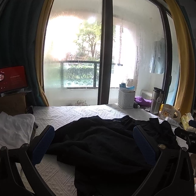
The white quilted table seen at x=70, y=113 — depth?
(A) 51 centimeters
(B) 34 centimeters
A
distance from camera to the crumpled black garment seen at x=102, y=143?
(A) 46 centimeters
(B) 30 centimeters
B
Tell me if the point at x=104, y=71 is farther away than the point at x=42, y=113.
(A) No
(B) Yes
B
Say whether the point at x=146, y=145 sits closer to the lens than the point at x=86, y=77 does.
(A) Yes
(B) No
A
